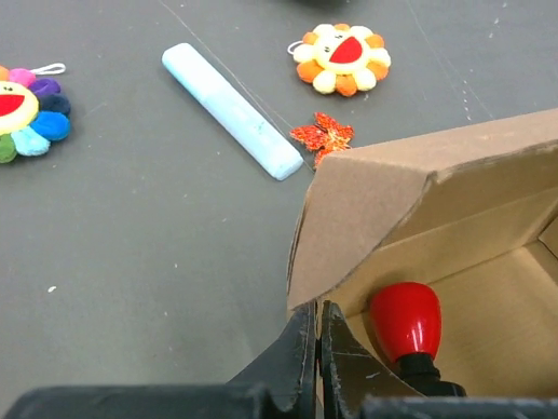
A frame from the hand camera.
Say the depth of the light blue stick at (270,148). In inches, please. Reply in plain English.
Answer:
The z-distance from the camera to the light blue stick at (270,148) is 10.2 inches.
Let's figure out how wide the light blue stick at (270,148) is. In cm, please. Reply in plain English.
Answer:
The width of the light blue stick at (270,148) is 2.2 centimeters.
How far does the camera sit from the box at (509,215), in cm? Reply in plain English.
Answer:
From the viewpoint of this photo, the box at (509,215) is 22.6 centimeters away.
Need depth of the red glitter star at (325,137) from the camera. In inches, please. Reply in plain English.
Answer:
Relative to the camera, the red glitter star at (325,137) sits at a depth of 10.8 inches.
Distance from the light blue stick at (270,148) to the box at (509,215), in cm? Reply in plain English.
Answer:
Going straight from the box at (509,215) to the light blue stick at (270,148) covers 14.4 centimeters.
